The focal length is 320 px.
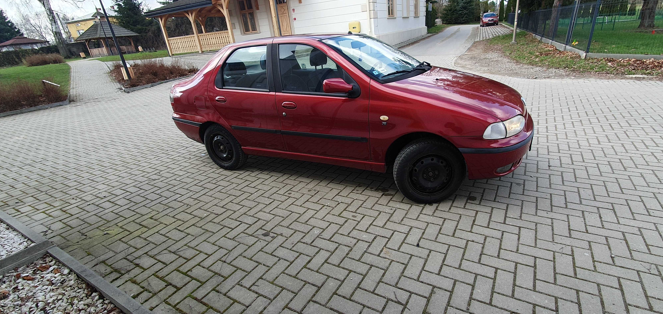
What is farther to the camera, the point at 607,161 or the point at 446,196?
the point at 607,161

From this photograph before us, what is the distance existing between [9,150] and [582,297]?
9422 mm

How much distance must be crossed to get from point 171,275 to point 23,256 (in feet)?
4.44

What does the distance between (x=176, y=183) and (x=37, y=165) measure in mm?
3168

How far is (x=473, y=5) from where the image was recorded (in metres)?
44.2

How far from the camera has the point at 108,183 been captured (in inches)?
184

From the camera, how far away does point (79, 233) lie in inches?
137

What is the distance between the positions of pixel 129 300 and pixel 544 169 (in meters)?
4.31

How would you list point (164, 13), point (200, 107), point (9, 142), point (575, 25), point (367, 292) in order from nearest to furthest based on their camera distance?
point (367, 292) → point (200, 107) → point (9, 142) → point (575, 25) → point (164, 13)

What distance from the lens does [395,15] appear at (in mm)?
20353

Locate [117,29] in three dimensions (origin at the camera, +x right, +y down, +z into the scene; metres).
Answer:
(-25.28, -15.20, 39.14)

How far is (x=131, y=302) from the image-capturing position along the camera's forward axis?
2361 mm

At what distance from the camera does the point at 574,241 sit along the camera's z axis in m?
2.50

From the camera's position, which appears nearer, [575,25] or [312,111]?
[312,111]

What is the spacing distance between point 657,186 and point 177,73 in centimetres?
1664

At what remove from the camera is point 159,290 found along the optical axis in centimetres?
255

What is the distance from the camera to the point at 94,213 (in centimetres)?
385

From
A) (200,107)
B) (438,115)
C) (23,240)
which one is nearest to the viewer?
(438,115)

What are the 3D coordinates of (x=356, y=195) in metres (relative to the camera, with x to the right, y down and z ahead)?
(0.29, 0.43, 3.59)

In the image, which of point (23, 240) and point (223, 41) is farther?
point (223, 41)

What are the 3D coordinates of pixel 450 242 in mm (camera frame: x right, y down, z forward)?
(1018, 730, 2666)

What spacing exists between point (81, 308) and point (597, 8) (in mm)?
14169

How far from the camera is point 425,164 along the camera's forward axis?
3055 millimetres
